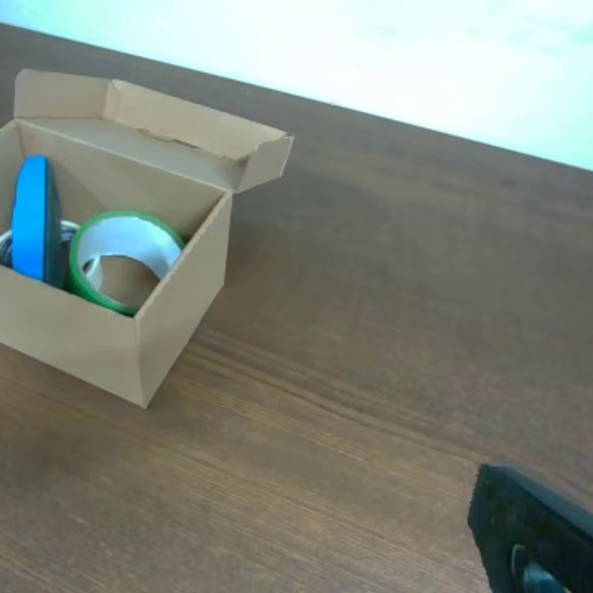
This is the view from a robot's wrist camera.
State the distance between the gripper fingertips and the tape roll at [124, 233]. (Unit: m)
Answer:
approx. 0.336 m
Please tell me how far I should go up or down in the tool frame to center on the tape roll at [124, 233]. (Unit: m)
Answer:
down by 0.057 m
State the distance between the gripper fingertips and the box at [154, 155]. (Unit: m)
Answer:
approx. 0.369 m
